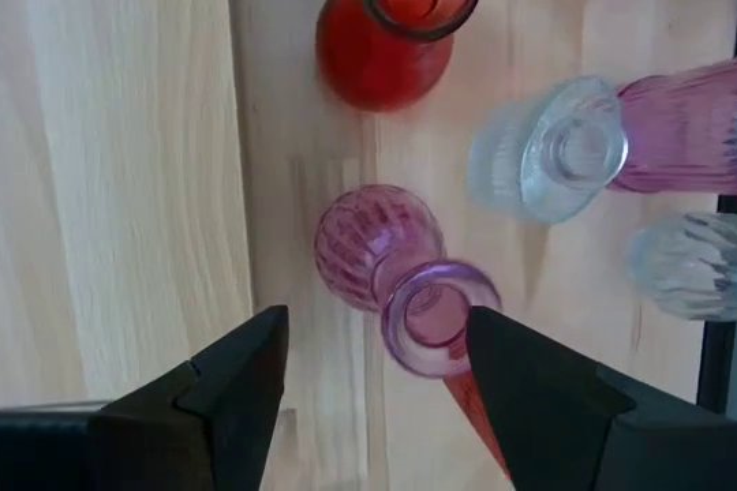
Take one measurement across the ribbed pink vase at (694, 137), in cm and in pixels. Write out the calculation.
Real span: about 5.5 cm
Endpoints: (694, 70), (694, 191)
Span in pixels = 191 - 70 = 121 px
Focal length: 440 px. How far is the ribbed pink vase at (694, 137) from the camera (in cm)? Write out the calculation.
Depth = focal length * real span / span in pixels = 440 * 5.5 / 121 = 20.0 cm
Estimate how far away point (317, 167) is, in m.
0.25
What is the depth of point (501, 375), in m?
0.09
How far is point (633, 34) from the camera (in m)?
0.26
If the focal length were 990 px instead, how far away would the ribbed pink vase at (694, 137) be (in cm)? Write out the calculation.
Depth = focal length * real span / span in pixels = 990 * 5.5 / 121 = 45.0 cm
